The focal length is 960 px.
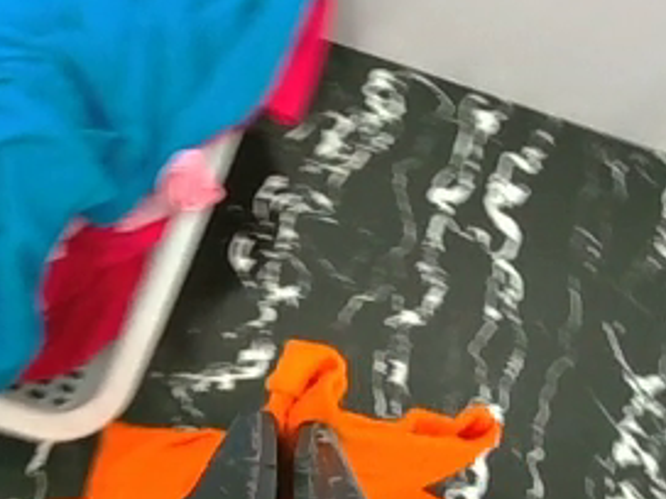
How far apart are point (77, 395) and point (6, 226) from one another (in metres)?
0.134

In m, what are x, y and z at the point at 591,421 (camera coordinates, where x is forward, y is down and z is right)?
(0.607, 0.111, 0.165)

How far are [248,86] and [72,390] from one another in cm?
20.0

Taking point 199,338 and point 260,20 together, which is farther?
point 199,338

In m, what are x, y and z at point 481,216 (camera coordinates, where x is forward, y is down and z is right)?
(0.669, -0.022, 0.102)

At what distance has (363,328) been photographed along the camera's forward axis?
2.010ft

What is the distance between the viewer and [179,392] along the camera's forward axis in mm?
571

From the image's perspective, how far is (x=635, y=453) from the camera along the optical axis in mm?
602

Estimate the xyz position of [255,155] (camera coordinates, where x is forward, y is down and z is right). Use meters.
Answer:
(0.663, -0.064, -0.053)

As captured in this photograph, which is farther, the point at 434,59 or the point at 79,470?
the point at 434,59

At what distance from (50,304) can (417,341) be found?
0.230 m

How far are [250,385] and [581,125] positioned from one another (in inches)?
12.77

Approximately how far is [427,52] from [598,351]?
0.245 metres

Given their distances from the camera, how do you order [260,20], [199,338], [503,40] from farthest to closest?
1. [503,40]
2. [199,338]
3. [260,20]

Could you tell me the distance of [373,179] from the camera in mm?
669

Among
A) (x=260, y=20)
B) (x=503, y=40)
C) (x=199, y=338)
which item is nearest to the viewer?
(x=260, y=20)

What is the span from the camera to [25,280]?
0.456m

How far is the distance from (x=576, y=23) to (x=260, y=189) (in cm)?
23.4

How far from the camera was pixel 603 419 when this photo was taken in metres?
0.610

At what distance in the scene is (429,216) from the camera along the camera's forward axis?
662mm

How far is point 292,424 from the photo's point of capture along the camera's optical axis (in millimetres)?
145

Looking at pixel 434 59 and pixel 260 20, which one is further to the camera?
pixel 434 59

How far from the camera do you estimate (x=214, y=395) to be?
574mm
